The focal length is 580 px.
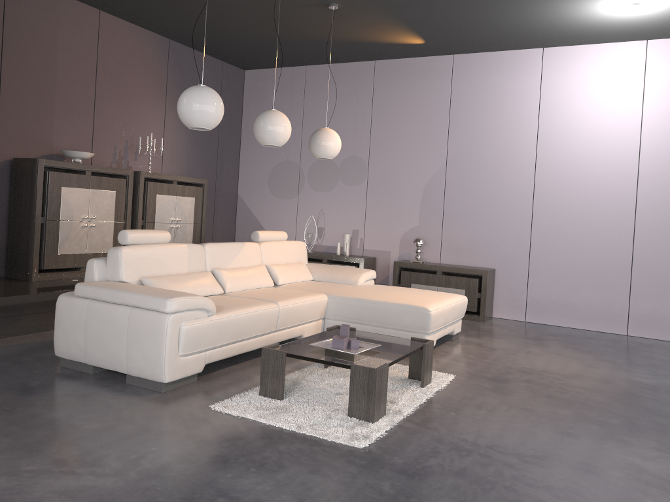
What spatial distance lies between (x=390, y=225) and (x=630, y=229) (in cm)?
262

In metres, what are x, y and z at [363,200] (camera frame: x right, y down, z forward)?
(0.36, -0.27, 7.28)

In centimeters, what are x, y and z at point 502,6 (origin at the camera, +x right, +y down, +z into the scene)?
(149, -194, 518)

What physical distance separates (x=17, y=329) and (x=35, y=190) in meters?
1.33

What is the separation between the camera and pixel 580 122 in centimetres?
612

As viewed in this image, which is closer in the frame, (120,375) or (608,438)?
(608,438)

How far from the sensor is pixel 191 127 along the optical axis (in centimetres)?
382

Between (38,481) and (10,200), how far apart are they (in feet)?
12.5

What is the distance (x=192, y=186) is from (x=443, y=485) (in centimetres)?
514

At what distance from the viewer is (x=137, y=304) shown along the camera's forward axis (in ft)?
10.7

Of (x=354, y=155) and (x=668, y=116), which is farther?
(x=354, y=155)

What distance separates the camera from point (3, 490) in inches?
80.3

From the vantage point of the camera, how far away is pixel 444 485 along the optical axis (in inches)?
90.3

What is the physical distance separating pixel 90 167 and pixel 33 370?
8.32ft

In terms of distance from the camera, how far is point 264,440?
8.63 feet

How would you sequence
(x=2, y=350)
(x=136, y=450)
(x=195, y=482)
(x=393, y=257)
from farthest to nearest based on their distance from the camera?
1. (x=393, y=257)
2. (x=2, y=350)
3. (x=136, y=450)
4. (x=195, y=482)

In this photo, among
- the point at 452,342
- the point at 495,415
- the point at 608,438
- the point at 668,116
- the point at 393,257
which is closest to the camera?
the point at 608,438

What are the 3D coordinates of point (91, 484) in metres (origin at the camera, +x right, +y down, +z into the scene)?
(-0.89, 0.96, 2.12)

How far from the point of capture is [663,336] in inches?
226

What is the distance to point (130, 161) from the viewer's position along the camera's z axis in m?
6.44

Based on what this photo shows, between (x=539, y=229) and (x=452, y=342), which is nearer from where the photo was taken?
(x=452, y=342)

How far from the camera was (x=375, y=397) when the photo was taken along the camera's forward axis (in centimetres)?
290

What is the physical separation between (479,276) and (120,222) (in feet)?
12.7
